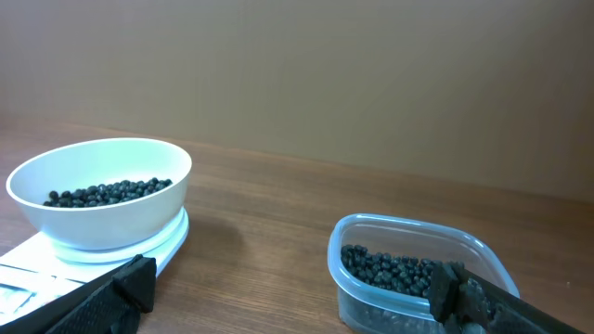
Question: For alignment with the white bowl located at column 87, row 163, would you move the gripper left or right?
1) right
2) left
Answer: 2

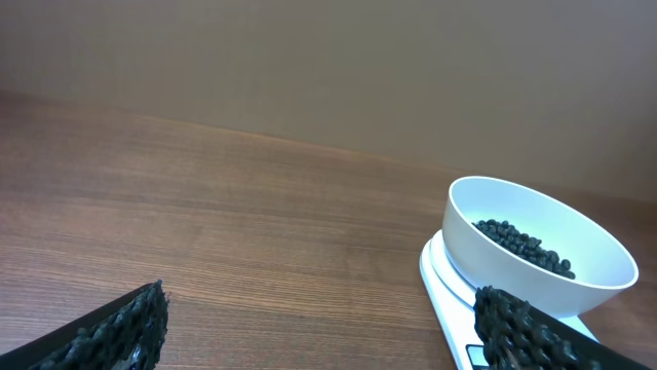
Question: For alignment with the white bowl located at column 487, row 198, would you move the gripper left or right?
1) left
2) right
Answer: 2

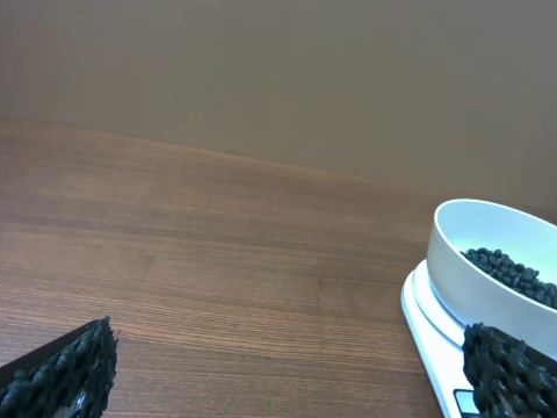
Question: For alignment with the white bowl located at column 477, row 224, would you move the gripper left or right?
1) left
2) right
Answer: 2

